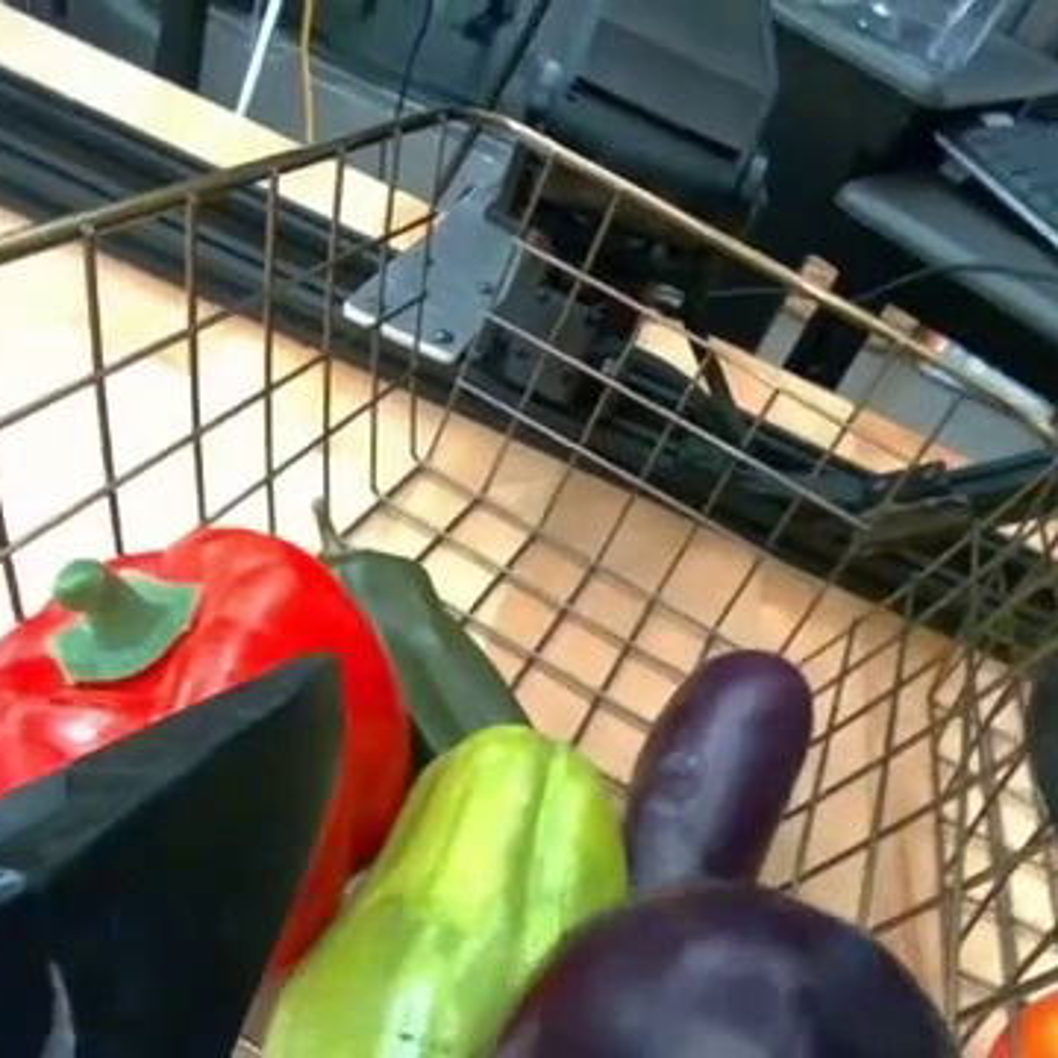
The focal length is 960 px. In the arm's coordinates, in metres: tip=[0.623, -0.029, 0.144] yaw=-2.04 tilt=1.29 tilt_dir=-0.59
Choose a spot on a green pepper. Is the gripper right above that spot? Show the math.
Green pepper: at (489, 868)
Spot straight below the gripper: (488, 1001)
Gap right in the picture ≈ -0.002 m
Gap up in the picture ≈ 0.024 m
Picture right, in the arm's axes = (cos(yaw), sin(yaw)) = (cos(-2.04), sin(-2.04)) = (-0.452, -0.892)
Picture up, in the arm's axes = (-sin(yaw), cos(yaw)) = (0.892, -0.452)
Move = gap right · picture right + gap up · picture up = -0.002 · (-0.452, -0.892) + 0.024 · (0.892, -0.452) = (0.022, -0.009) m
New position = tip + move = (0.623, -0.029) + (0.022, -0.009) = (0.645, -0.038) m
Distance to move = √(0.022² + (-0.009)²) = 0.024 m
Lined up (within 0.02 m)? 0.024 ≥ 0.02, so no
